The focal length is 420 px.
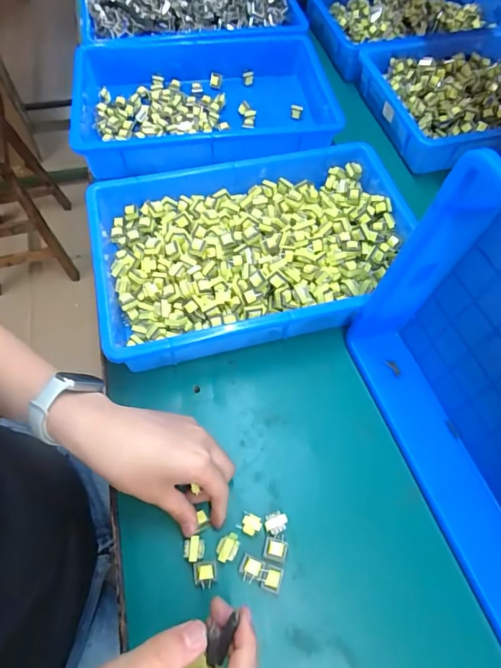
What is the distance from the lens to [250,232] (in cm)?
49.5

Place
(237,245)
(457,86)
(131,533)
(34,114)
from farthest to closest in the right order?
(34,114) > (457,86) > (237,245) > (131,533)

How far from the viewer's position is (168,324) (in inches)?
17.72

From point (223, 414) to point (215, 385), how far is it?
34 mm

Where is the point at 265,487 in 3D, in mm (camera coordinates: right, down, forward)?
(14, 146, 402)

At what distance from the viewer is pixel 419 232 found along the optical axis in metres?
0.338

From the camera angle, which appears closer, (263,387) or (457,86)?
(263,387)

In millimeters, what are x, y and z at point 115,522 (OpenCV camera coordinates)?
(-123, 172, 386)

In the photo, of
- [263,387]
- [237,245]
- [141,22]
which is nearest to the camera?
[263,387]

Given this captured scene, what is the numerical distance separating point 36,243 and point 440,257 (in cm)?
127.4

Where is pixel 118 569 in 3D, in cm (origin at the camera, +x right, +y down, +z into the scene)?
(-11.6, 20.7, 37.0)

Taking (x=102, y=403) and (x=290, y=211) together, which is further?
(x=290, y=211)

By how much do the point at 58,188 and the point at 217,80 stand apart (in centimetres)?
96.6

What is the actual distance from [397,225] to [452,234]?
6.90 inches

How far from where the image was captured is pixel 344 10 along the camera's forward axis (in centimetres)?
75.8

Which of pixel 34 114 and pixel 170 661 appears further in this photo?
pixel 34 114

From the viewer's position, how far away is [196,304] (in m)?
0.454

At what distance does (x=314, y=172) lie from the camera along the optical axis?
22.83 inches

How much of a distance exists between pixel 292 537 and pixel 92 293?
1.181 meters

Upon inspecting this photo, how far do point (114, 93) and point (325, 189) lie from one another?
39.2 cm

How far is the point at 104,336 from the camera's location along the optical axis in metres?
0.400

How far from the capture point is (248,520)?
14.46 inches

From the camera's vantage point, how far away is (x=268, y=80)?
711 mm
